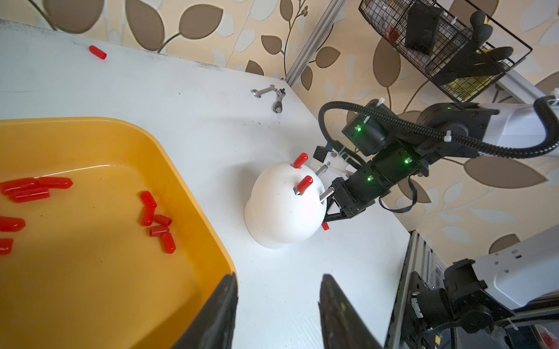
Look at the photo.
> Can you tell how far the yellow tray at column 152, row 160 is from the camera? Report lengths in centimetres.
About 24.0cm
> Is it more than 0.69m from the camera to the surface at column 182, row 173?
No
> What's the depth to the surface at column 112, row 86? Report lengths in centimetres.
About 32.2cm
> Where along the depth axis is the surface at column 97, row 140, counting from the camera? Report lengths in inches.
About 8.7in
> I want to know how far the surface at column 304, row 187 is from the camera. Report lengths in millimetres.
About 247mm
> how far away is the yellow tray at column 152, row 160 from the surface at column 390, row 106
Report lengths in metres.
About 0.701m
